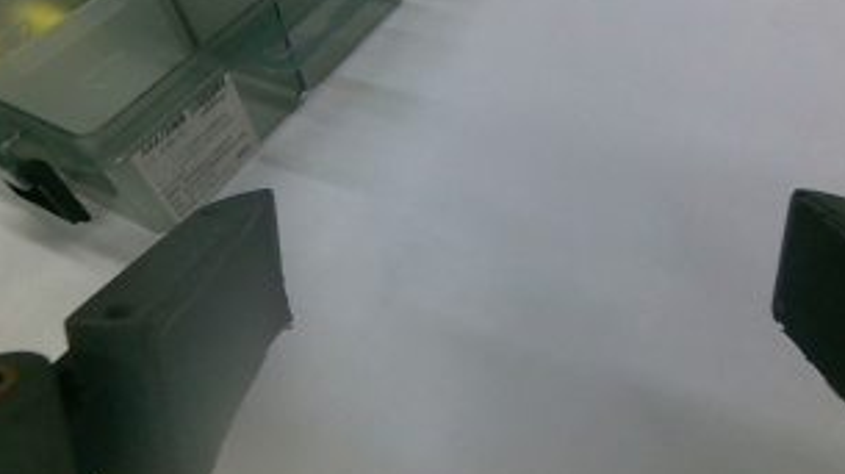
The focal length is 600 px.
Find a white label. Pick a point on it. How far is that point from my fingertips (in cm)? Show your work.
Where the fingertips would meet: pixel (520, 214), depth ≈ 11.2 cm
White label: pixel (198, 151), depth ≈ 16.3 cm
Ahead = object depth − fingertip depth = 16.3 − 11.2 = 5.1 cm
Right of the fingertips ≈ -8.3 cm
Down from the fingertips ≈ -1.4 cm
Straight-line distance = √(ahead² + right² + down²) = √(5.1² + (-8.3)² + (-1.4)²) = 9.8 cm
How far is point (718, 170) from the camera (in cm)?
16.8
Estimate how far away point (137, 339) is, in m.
0.06
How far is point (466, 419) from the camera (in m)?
0.13
